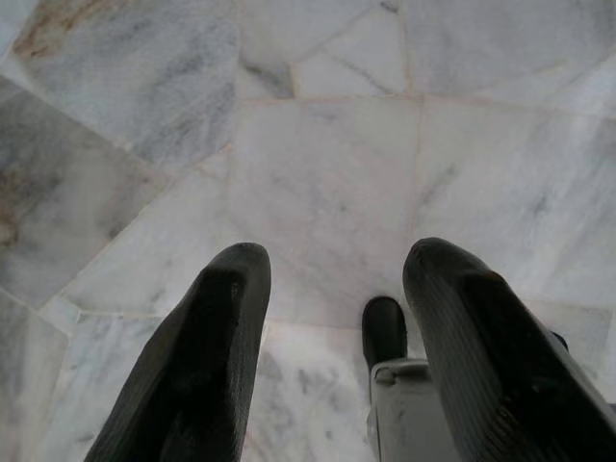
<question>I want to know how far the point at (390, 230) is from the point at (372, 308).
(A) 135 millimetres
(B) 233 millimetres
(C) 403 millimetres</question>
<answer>A</answer>
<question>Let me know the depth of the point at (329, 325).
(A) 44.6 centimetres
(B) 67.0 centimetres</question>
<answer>B</answer>
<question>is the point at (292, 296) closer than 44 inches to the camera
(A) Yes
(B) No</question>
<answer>A</answer>
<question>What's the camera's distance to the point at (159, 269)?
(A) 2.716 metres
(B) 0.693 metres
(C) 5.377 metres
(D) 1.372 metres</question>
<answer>B</answer>
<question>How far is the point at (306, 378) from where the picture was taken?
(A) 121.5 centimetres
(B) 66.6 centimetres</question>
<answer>B</answer>
